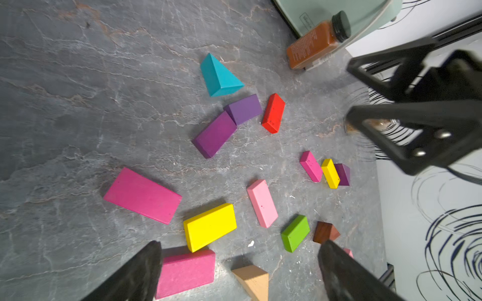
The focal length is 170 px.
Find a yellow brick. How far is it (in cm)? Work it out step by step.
Location: (215, 223)
Endpoints: (186, 237), (234, 216)
Apparent size = sqrt((234 - 186)**2 + (237 - 216)**2) = 52 px
Physical size ~ 6.1 cm
Depth = focal length * physical size / apparent size = 170 * 6.1 / 52 = 19.9 cm
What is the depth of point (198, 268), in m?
0.179
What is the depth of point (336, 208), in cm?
41.1
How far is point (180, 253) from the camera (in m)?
0.184
